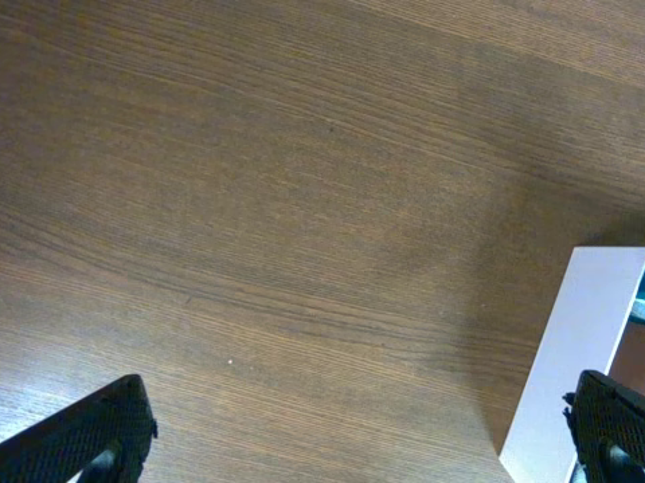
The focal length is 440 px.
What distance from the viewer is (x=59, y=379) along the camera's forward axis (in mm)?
370

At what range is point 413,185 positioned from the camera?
1.169 feet

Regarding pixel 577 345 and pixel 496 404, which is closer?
pixel 577 345

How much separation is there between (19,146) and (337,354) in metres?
0.31

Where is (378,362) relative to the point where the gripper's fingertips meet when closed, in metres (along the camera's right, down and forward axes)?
(0.038, 0.066, 0.260)

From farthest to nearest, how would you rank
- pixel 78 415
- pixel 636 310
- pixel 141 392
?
1. pixel 636 310
2. pixel 141 392
3. pixel 78 415

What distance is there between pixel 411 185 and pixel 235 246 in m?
0.15

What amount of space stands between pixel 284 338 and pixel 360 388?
0.245 ft

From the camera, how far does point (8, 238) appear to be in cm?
37.5

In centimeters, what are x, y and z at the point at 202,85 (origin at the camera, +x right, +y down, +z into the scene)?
(-9.8, -12.9, 36.9)

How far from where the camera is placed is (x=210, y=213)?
36.5cm

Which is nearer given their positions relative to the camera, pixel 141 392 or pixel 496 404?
pixel 141 392

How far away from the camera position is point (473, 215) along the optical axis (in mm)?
353

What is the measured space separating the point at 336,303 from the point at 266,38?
0.23 meters

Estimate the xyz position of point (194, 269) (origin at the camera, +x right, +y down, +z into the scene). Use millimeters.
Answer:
(-103, 22, 365)

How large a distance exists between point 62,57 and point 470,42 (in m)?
0.34

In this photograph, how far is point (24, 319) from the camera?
372 millimetres

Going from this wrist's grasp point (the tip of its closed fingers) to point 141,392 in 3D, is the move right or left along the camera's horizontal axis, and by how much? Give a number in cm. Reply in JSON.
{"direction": "left", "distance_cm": 4.7}

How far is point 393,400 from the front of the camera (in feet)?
1.16

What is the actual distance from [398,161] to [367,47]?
0.326ft

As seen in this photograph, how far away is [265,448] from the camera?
0.36 meters

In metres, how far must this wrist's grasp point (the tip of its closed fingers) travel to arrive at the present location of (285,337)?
0.27

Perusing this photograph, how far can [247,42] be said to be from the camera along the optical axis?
368 millimetres

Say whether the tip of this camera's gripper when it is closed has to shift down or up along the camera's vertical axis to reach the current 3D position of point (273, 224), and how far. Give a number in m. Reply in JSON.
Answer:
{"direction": "up", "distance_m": 0.048}

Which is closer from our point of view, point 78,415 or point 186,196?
point 78,415

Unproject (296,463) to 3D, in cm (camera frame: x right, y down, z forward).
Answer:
(-2.1, 18.1, 35.8)

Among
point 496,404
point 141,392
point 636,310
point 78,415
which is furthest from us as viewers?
point 496,404
